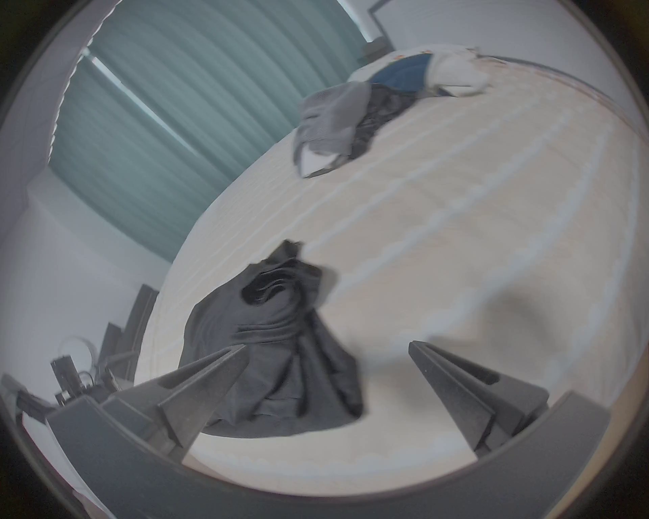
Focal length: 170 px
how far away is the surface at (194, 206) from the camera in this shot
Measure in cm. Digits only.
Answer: 155.7
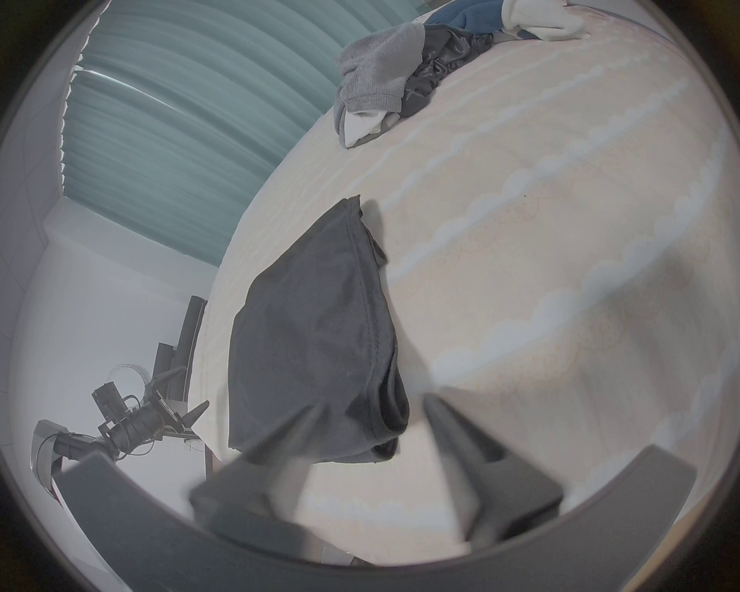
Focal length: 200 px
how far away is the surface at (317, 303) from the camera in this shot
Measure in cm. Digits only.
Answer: 16.6
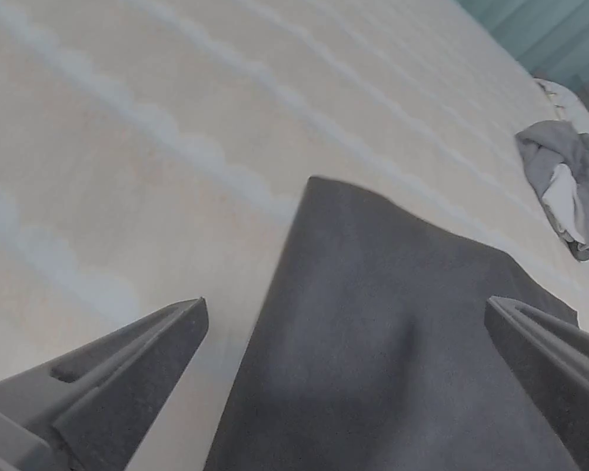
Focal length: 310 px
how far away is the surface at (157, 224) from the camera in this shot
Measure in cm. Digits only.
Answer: 12.8
